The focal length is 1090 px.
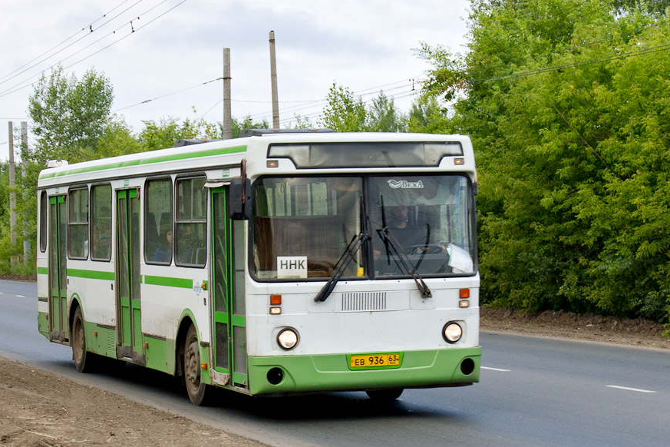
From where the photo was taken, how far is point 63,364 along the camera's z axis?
1713cm

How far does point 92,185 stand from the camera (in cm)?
1518

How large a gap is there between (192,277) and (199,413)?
57.7 inches

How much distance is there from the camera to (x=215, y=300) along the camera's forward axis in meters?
11.4

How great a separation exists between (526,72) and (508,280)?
484 cm

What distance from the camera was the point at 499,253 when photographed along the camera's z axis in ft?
82.8

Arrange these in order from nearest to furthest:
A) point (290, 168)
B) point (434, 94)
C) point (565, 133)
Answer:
point (290, 168), point (565, 133), point (434, 94)

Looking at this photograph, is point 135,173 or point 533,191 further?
point 533,191

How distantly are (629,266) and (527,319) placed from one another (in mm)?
4634

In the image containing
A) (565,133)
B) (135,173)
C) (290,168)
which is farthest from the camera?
(565,133)

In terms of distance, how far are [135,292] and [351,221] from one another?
4148 mm

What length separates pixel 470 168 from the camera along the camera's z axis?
11066 millimetres

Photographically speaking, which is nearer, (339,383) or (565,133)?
(339,383)

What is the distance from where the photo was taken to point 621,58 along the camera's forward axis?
21828 mm

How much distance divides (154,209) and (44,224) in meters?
4.94

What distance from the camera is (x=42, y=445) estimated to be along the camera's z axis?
29.4ft

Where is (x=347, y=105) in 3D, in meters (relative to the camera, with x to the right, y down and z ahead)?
(0.44, -4.22, 39.11)

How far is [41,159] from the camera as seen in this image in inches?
2761

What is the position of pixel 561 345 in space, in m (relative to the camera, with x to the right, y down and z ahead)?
(4.06, 2.18, 19.63)

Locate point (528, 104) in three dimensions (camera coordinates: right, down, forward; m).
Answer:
(4.11, -2.54, 23.31)

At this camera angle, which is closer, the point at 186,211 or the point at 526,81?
the point at 186,211

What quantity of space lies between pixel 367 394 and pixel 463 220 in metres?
2.98

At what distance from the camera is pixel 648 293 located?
21.2 m
